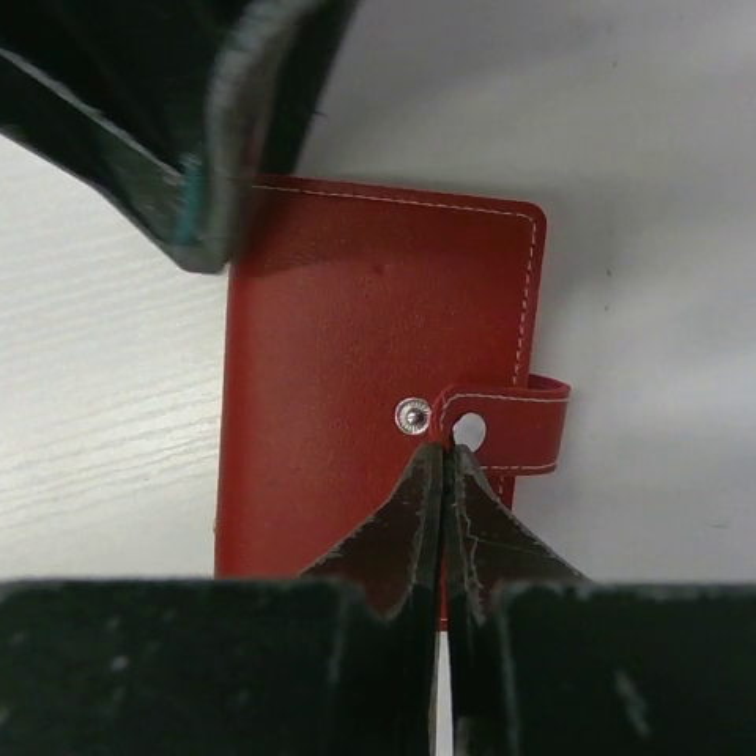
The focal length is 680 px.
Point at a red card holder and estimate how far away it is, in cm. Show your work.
Location: (386, 276)
Opposite edges: (226, 375), (567, 394)
Apparent span = sqrt((567 - 226)^2 + (394 - 375)^2) = 342 px
Physical span: about 8.1 cm
Distance = focal length * physical span / apparent span = 680 * 8.1 / 342 = 16.1 cm
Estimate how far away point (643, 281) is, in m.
0.177
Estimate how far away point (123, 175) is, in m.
0.124
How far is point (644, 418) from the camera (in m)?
0.183
